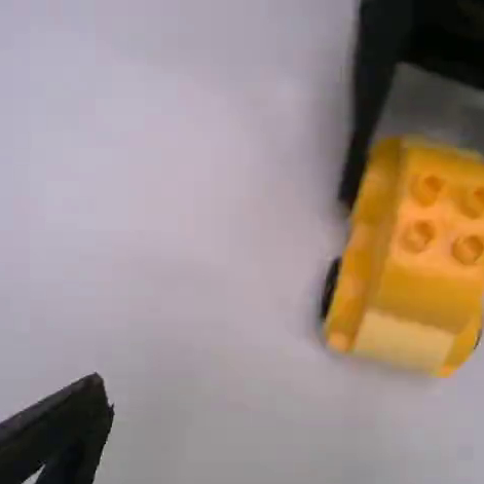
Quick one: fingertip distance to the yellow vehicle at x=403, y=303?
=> about 5.7 cm
